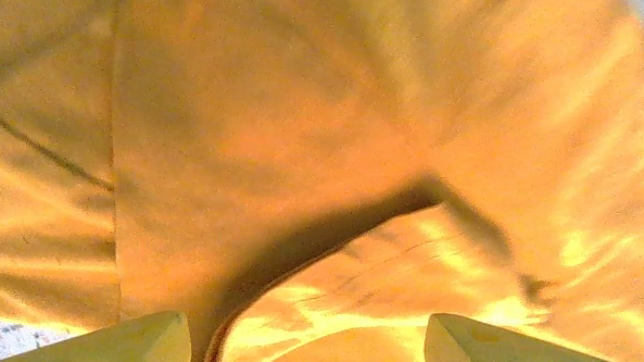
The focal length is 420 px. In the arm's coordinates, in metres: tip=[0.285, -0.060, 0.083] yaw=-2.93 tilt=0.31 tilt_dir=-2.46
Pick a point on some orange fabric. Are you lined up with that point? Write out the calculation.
Orange fabric: at (422, 87)
Where the gripper would land: (257, 217)
Error right in the picture ≈ 0.065 m
Error up in the picture ≈ 0.043 m
Picture right, in the arm's axes = (cos(yaw), sin(yaw)) = (cos(-2.93), sin(-2.93)) = (-0.978, -0.210)
Picture up, in the arm's axes = (-sin(yaw), cos(yaw)) = (0.210, -0.978)
Move = error right * picture right + error up * picture up = 0.065 * (-0.978, -0.210) + 0.043 * (0.210, -0.978) = (-0.055, -0.056) m
Target = tip + move = (0.285, -0.060) + (-0.055, -0.056) = (0.230, -0.116) m
Length of the move = sqrt((-0.055)^2 + (-0.056)^2) = 0.078 m
Lined up (within 0.02 m)? 0.078 >= 0.02, so no
